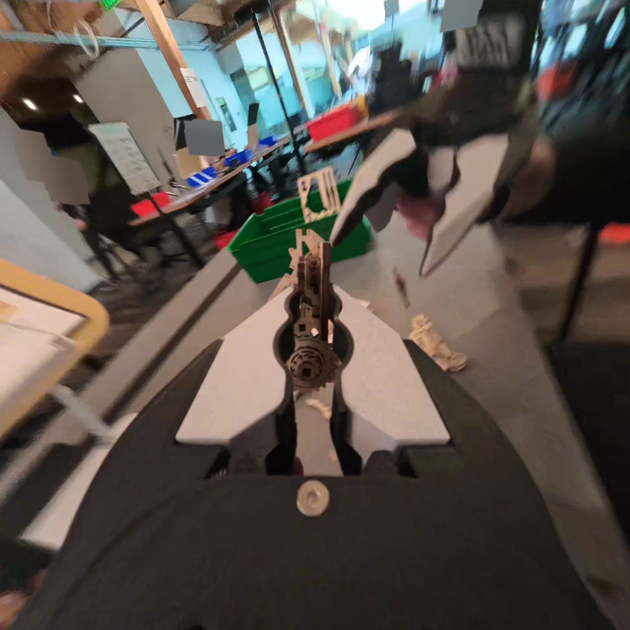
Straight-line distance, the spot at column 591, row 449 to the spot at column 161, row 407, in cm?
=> Approximately 28.5cm
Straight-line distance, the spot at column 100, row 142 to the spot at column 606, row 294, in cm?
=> Approximately 234.2cm
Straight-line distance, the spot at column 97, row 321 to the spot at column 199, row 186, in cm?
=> Approximately 287.0cm
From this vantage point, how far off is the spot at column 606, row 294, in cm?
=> Approximately 103.7cm
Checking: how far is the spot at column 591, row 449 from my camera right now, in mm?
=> Approximately 196mm
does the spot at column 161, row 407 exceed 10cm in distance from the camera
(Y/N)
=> N
